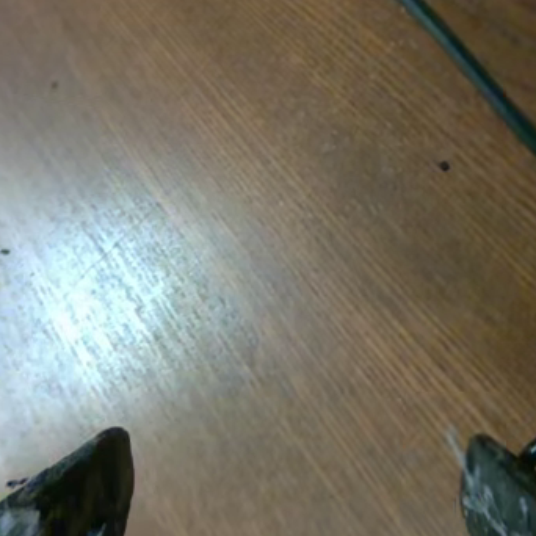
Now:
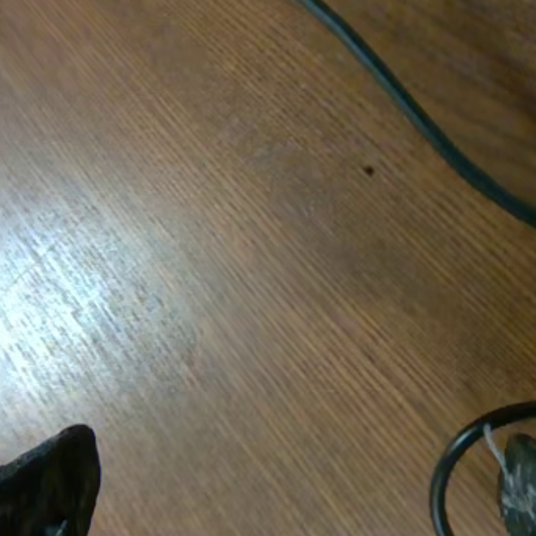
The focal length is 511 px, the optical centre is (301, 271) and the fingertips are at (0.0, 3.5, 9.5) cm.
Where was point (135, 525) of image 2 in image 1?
[194, 527]
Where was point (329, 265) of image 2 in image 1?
[399, 266]
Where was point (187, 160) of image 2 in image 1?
[251, 156]
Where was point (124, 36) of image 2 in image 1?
[191, 31]
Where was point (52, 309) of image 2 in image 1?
[116, 305]
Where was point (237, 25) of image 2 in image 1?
[304, 15]
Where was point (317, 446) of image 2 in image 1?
[382, 458]
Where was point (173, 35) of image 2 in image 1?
[238, 28]
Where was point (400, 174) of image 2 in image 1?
[478, 169]
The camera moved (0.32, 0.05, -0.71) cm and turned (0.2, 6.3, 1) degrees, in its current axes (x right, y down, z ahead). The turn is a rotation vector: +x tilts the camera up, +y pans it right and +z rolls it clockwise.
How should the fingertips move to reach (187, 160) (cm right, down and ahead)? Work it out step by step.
Same point in image 1: (251, 156)
Lens distortion: small
With the camera's turn undone = (251, 156) rotated by (-0.2, -6.3, -1) degrees = (191, 157)
Shift in x = 191 - 187 = 4 px, too small to triangulate
Estimated depth ~ 18.5 cm
Right of the camera = (x - centre x) * depth / focal length = (187 - 301) * 18.5 / 511 = -4.1 cm
Down from the camera = (y - centre y) * depth / focal length = (160 - 271) * 18.5 / 511 = -4.0 cm
From the fingertips = (right, down, depth) - fingertips = (-4.1, -4.0, 18.5) - (0.0, 3.5, 9.5) = (-4.1, -7.5, 9.0) cm
Is that point where the fingertips would close? no
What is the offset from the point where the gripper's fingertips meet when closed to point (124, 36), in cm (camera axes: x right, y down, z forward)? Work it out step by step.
Same point in image 1: (191, 31)
Lens distortion: small
With the camera's turn undone = (191, 31) rotated by (-0.2, -6.3, -1) degrees = (126, 28)
Shift in y = 28 - 36 = -8 px, too small to triangulate
Estimated depth ~ 20.8 cm
Right of the camera = (x - centre x) * depth / focal length = (124 - 301) * 20.8 / 511 = -7.2 cm
Down from the camera = (y - centre y) * depth / focal length = (36 - 271) * 20.8 / 511 = -9.6 cm
From the fingertips = (right, down, depth) - fingertips = (-7.2, -9.6, 20.8) - (0.0, 3.5, 9.5) = (-7.2, -13.1, 11.3) cm
Is that point where the fingertips would close? no
